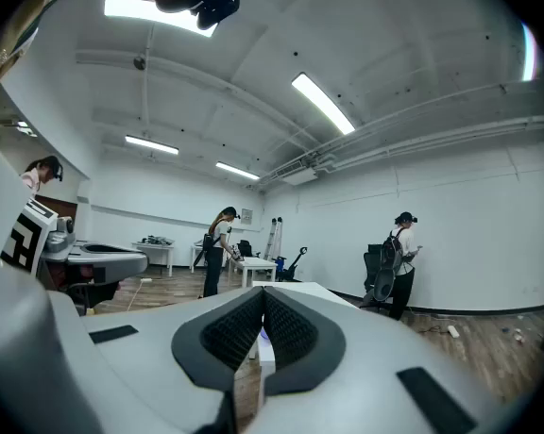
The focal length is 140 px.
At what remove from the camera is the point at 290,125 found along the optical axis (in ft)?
8.831

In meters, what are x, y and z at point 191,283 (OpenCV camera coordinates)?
(-1.762, 1.483, 2.701)

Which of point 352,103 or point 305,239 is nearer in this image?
point 352,103

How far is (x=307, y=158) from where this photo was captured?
3.281 m

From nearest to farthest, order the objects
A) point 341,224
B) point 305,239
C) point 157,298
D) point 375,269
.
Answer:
point 157,298, point 375,269, point 341,224, point 305,239

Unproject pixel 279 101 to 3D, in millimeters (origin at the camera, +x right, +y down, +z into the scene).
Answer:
(152, -2109, 2158)

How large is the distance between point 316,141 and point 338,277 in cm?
309.9

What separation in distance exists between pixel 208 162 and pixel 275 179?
211.8 cm

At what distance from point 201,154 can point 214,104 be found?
66.29 inches

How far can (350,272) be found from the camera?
105.69 inches

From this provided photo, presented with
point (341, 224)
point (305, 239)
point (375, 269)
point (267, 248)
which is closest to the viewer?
point (375, 269)

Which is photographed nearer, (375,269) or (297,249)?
(375,269)

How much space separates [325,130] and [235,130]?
1.992 meters

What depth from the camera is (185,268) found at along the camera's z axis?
3667 mm

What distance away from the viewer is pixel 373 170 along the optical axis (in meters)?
2.642

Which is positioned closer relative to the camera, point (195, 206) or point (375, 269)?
point (375, 269)

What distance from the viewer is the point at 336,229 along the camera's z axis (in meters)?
3.143

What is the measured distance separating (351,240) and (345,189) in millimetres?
1192

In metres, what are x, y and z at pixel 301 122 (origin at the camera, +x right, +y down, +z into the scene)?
(0.636, -1.965, 2.594)

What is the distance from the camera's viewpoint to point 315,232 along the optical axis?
11.695 feet

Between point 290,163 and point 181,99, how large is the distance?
8.913 feet

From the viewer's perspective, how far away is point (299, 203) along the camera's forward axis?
4.175 metres

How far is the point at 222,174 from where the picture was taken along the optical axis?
4.321 m
